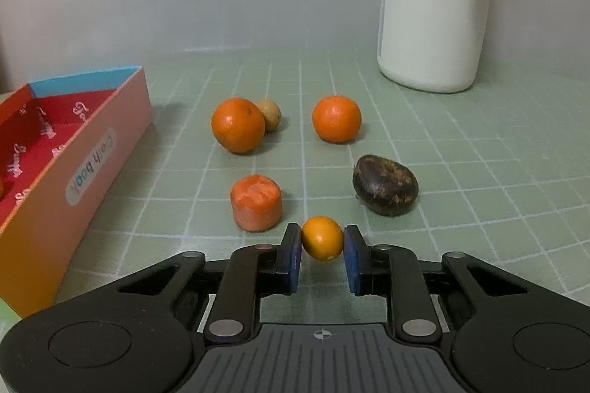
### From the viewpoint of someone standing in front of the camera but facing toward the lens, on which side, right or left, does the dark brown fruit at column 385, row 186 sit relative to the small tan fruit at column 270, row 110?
left

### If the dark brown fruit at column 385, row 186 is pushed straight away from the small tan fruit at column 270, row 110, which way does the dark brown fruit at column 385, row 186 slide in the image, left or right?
right

